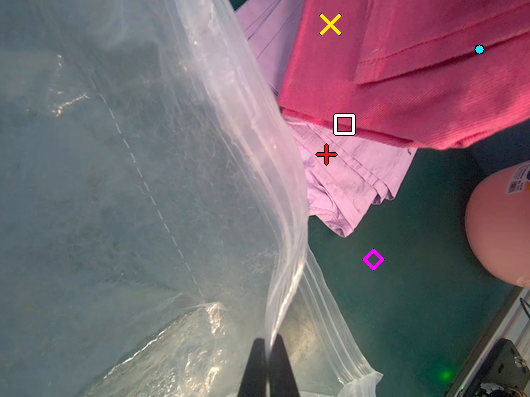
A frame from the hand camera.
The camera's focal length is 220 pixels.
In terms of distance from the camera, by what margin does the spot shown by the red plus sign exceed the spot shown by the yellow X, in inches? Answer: 3 in behind.
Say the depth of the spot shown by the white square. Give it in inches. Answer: Approximately 7 in.
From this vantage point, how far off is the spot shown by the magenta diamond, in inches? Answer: Close to 12 in.
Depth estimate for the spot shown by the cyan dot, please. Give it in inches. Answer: Depth: 5 in.
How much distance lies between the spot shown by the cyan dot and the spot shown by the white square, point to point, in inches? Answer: Estimated: 3 in.
